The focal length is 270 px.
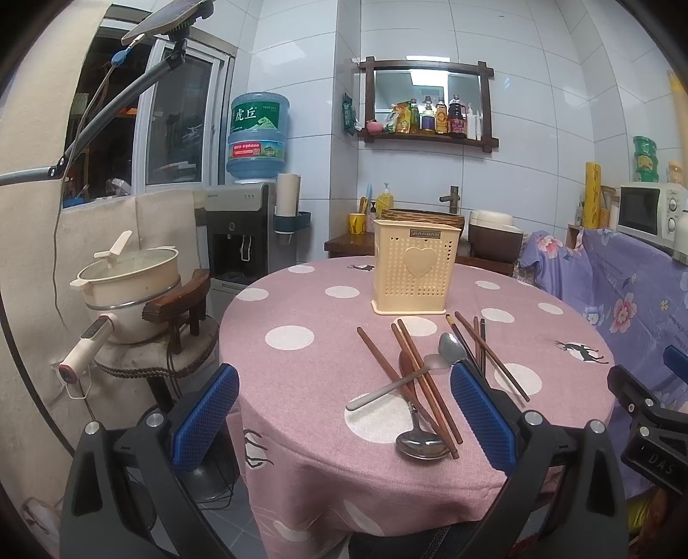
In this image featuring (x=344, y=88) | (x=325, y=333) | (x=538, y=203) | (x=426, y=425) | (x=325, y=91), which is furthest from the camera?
(x=538, y=203)

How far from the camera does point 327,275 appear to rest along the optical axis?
0.659 metres

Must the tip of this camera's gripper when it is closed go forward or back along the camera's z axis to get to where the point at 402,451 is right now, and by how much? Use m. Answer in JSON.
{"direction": "forward", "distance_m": 0.051}

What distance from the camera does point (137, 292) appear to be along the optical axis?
42.5cm

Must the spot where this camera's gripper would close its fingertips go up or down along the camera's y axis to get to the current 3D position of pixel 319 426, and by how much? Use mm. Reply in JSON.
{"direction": "down", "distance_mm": 93}

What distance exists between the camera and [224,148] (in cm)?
104.6

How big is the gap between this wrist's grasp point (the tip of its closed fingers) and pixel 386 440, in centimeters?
13.1

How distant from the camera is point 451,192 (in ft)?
4.002

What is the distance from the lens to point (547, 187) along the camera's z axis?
1.078 meters

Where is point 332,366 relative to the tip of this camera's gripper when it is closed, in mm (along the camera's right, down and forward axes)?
(-14, 60, 181)

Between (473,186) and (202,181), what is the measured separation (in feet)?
4.515

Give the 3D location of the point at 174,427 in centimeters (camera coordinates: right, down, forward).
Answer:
(-5.2, 4.3, 6.0)

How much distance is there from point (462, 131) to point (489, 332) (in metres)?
1.146

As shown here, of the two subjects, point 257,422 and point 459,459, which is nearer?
point 459,459

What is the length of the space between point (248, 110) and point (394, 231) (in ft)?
2.933

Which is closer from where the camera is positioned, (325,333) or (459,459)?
(459,459)

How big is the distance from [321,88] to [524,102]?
3.743ft

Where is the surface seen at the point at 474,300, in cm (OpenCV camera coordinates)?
(28.4, 2.6, 52.6)

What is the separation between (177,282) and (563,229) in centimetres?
180.3

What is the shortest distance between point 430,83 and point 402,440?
5.420 ft

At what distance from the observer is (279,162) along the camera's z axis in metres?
1.008

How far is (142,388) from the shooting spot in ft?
2.369

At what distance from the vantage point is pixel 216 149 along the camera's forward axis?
103.2 centimetres

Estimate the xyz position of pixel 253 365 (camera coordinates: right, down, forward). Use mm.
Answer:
(-113, 95, 303)

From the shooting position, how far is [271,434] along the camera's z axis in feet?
0.703

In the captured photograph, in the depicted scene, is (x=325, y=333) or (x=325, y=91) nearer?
(x=325, y=333)

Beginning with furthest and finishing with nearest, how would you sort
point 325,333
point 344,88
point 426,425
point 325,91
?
point 344,88, point 325,91, point 325,333, point 426,425
